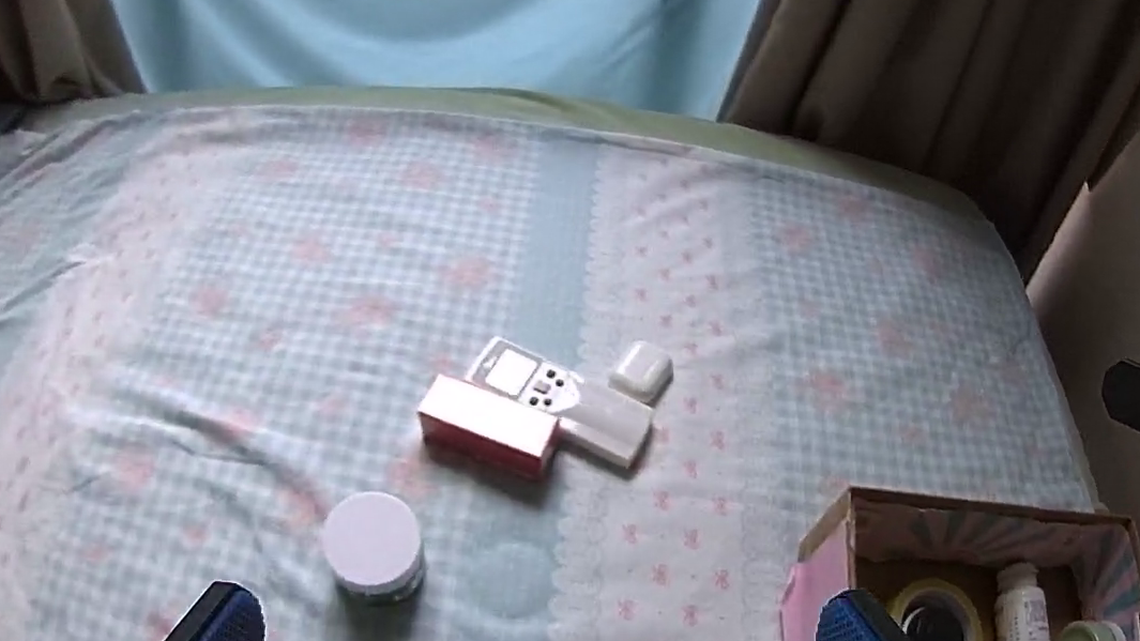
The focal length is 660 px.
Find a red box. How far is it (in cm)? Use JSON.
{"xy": [487, 426], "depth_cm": 49.8}
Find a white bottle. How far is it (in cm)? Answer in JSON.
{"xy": [1022, 624], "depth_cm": 40.1}
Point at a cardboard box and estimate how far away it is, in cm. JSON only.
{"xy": [849, 522], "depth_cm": 39.4}
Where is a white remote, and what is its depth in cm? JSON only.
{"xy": [567, 401], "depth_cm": 53.7}
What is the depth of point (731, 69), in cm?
90.7
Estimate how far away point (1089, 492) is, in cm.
51.7
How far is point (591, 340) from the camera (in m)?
0.593
